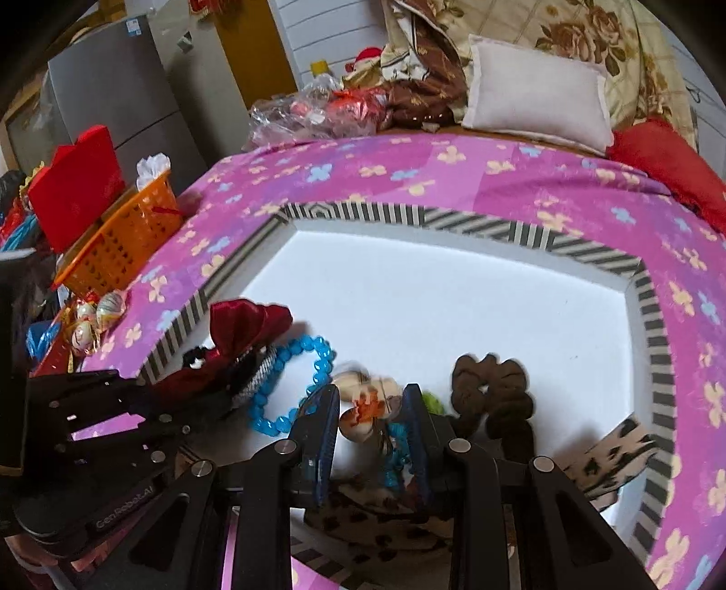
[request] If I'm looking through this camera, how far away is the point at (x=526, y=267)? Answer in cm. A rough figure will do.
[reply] 18 centimetres
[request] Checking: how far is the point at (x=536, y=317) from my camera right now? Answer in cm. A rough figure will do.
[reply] 16 centimetres
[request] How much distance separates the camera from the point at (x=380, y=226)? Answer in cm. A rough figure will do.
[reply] 23 centimetres
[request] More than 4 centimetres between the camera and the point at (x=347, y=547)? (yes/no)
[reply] Yes
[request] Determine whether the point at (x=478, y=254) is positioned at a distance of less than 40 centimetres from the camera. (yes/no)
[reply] Yes
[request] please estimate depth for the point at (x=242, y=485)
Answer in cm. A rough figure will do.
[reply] 7 centimetres
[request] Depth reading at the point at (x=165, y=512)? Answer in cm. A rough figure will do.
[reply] 5 centimetres
